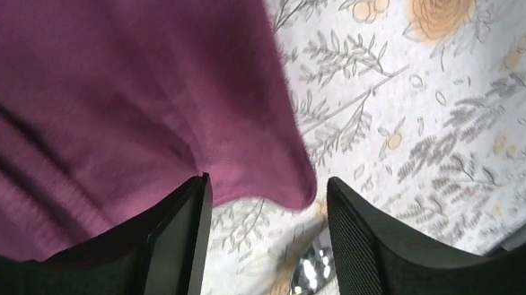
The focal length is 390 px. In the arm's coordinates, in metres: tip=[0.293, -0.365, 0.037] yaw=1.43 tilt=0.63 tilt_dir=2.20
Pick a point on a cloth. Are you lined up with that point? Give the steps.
Cloth: pixel (89, 85)
Spot straight below the gripper: (249, 162)
Offset right in the picture ≈ -0.054 m
Offset up in the picture ≈ 0.041 m
Picture right, in the arm's axes = (cos(yaw), sin(yaw)) = (cos(1.43), sin(1.43)) = (0.140, 0.990)
Picture up, in the arm's axes = (-sin(yaw), cos(yaw)) = (-0.990, 0.140)
Move = offset right * picture right + offset up * picture up = -0.054 * (0.140, 0.990) + 0.041 * (-0.990, 0.140) = (-0.048, -0.048) m
New position = tip + move = (0.293, -0.365) + (-0.048, -0.048) = (0.245, -0.413) m
Distance to move = sqrt((-0.048)^2 + (-0.048)^2) = 0.068 m
Lined up (within 0.02 m)? 0.068 >= 0.02, so no
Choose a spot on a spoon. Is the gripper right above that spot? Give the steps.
Spoon: pixel (313, 273)
Spot straight below the gripper: (249, 162)
Offset right in the picture ≈ 0.038 m
Offset up in the picture ≈ -0.083 m
Picture right, in the arm's axes = (cos(yaw), sin(yaw)) = (cos(1.43), sin(1.43)) = (0.140, 0.990)
Picture up, in the arm's axes = (-sin(yaw), cos(yaw)) = (-0.990, 0.140)
Move = offset right * picture right + offset up * picture up = 0.038 * (0.140, 0.990) + (-0.083) * (-0.990, 0.140) = (0.087, 0.026) m
New position = tip + move = (0.293, -0.365) + (0.087, 0.026) = (0.380, -0.339) m
Distance to move = sqrt(0.087^2 + 0.026^2) = 0.091 m
Lined up (within 0.02 m)? 0.091 >= 0.02, so no
